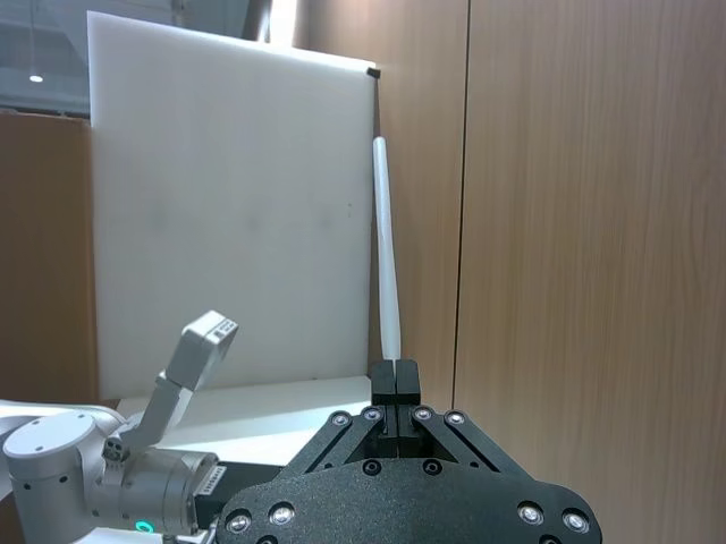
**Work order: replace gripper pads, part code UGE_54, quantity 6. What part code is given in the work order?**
The part code is UGE_54.

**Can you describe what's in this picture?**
A black gripper holds a thin white stick upright in front of a white panel and wood-grain panels, with a white robot arm at the lower left.

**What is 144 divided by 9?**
144 divided by 9 is 16.

**Please give distance of the point at (618, 107) from the straw @ (386, 249). I need it in inches.**
about 13.1 inches

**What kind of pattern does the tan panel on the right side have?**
It has a fine wood-grain pattern running up and down.

**Check whether the distance from the camera to the point at (615, 54) is below 9 inches.**
no

**Where along the depth axis is the point at (657, 203), counting from the camera in inches?**
about 14.4 inches

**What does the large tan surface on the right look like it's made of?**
Wood or wood-look laminate

**Depth estimate for the straw @ (386, 249), please. I need it in inches.**
about 7.5 inches

